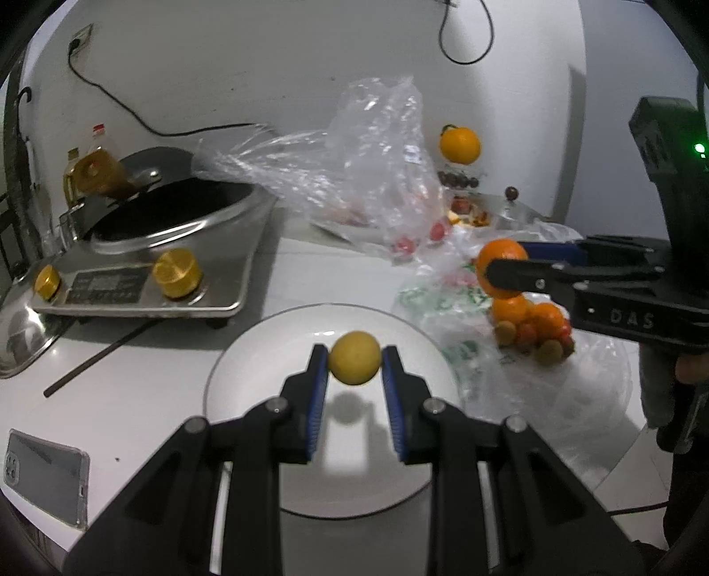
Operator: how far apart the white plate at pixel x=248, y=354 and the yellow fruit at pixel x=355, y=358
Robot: ~12.5 cm.
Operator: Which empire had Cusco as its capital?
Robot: The Inca Empire
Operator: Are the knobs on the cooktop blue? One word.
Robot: Gold.
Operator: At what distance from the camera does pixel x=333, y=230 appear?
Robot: ~39.2 cm.
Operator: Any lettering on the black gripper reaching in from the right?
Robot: Yes, it has "DAS" in pale letters on its side.
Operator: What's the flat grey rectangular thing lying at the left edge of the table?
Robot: It looks like a smartphone lying flat on the table.
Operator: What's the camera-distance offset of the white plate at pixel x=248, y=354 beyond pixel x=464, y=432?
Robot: ~13.6 cm.
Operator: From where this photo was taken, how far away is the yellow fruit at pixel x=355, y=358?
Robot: ~10.9 cm.
